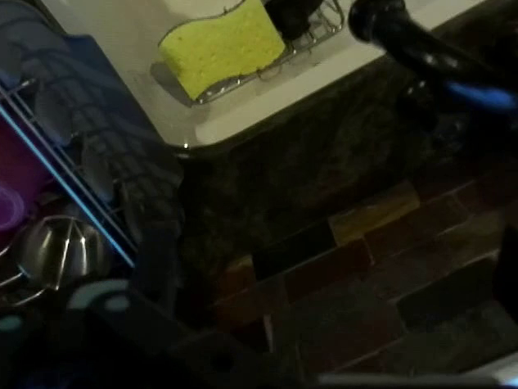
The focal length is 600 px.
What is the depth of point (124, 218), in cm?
54.2
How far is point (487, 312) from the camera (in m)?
0.50
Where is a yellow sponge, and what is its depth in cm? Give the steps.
Location: (214, 48)
Opposite edges: (171, 69), (272, 23)
Size in the image = √((272 - 171)² + (69 - 23)²) = 111 px
Actual size ≈ 11.5 cm
Depth = focal length × actual size / size in the image = 600 × 11.5 / 111 = 62.2 cm
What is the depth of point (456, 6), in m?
0.58
